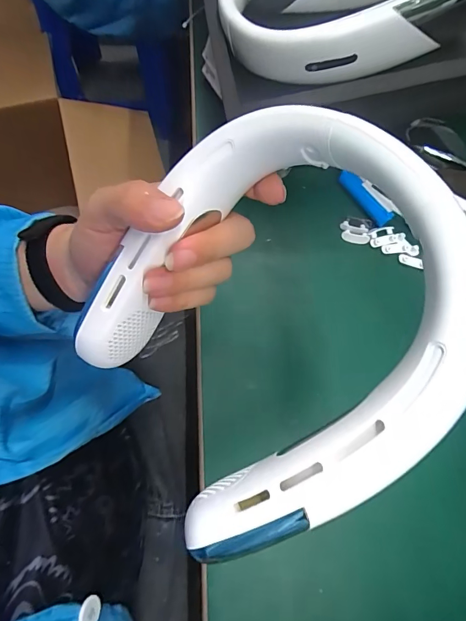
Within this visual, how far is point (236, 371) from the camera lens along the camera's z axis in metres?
0.35

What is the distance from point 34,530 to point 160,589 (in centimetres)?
20.0

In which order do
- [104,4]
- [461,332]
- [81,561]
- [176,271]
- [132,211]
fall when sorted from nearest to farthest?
[461,332] → [132,211] → [176,271] → [81,561] → [104,4]

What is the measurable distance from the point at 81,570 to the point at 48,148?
102.3cm

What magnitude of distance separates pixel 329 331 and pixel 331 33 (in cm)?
25.0

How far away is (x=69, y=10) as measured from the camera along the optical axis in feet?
3.39

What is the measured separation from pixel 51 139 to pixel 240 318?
3.035 ft

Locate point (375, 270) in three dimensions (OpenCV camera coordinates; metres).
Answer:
(0.139, -0.042, 0.377)

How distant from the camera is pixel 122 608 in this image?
1.182 ft

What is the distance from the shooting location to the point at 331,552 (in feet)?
1.05

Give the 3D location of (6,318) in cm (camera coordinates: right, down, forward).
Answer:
(-18.5, 0.5, 31.8)

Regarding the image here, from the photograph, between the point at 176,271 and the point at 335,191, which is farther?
the point at 335,191

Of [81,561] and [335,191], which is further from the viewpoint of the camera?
[335,191]

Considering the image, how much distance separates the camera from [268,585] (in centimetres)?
32.0

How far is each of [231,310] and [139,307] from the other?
0.487 feet

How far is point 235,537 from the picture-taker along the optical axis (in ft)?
0.60

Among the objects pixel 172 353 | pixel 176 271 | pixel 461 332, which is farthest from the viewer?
pixel 172 353

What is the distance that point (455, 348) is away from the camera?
134 millimetres

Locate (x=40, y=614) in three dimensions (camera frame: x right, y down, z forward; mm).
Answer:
(-124, 193, 274)

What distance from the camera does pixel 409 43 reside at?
0.30 m

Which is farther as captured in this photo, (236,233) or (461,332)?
(236,233)

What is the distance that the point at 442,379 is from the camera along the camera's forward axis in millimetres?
138

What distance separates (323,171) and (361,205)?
0.06 m
